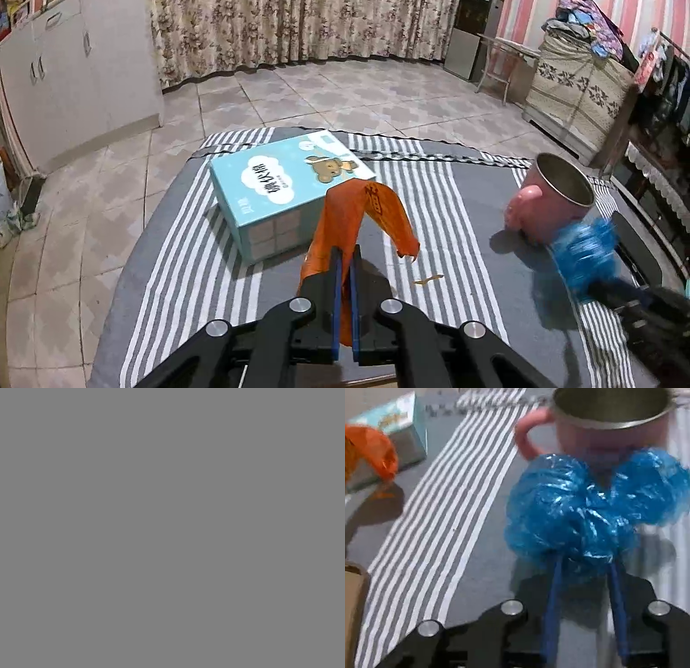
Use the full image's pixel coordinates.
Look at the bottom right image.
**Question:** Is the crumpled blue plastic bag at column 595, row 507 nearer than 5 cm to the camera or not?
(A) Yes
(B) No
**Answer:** (B)

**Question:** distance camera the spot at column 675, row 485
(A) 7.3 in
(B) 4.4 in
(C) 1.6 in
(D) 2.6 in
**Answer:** (B)

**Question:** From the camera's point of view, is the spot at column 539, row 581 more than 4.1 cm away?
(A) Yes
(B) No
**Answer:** (A)

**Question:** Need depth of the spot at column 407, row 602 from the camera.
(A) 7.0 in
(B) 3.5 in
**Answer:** (A)

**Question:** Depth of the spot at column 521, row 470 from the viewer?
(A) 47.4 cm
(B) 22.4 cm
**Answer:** (B)

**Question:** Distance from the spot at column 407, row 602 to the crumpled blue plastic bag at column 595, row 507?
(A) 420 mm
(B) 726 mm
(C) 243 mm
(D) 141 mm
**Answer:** (D)

